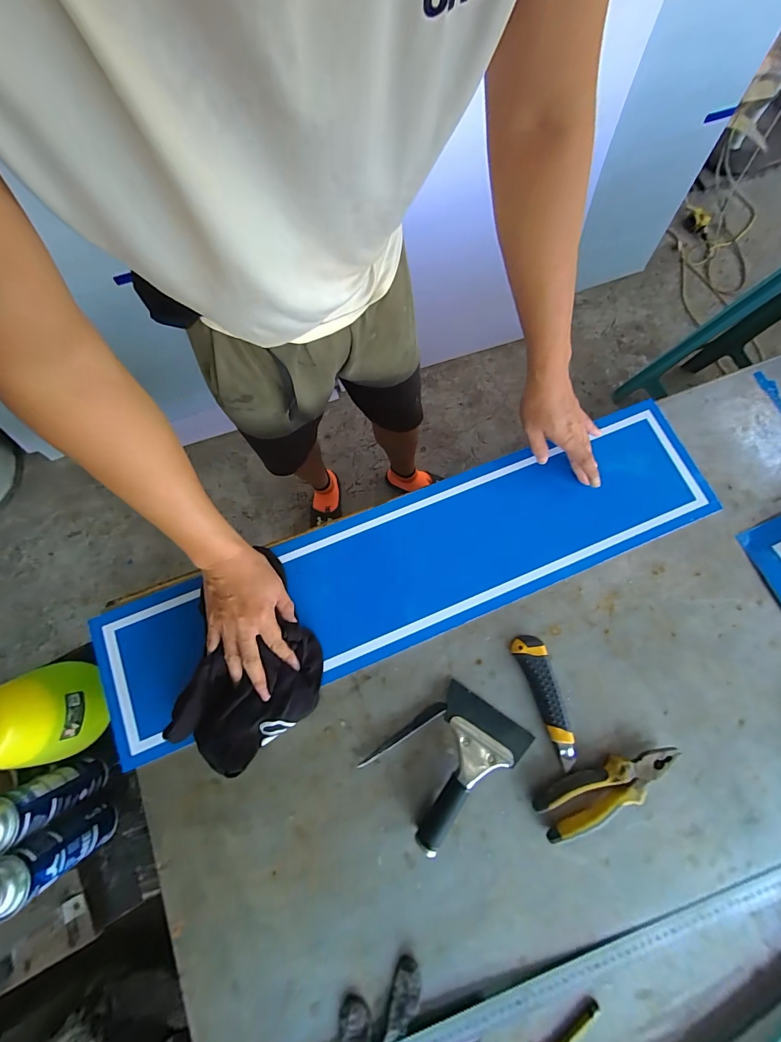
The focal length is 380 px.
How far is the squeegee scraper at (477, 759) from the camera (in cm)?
47.1
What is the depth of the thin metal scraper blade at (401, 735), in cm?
49.2
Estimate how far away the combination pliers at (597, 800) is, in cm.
47.4
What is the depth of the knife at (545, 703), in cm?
49.8
